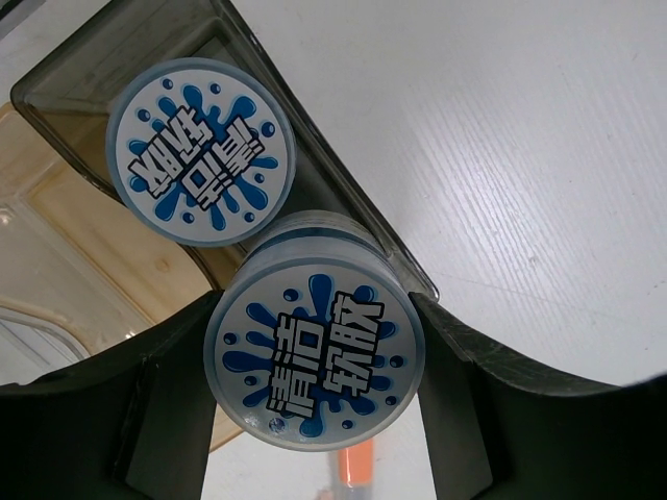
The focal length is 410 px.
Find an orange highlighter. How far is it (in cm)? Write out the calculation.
Pixel: (355, 458)
Edge pixels: (339, 469), (372, 469)
Span in the image = 372 - 339 = 33 px
True span ~ 2.3 cm
Depth = focal length * true span / span in the image = 410 * 2.3 / 33 = 28.6 cm
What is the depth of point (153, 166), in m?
0.140
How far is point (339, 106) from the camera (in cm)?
20.8
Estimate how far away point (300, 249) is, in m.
0.115
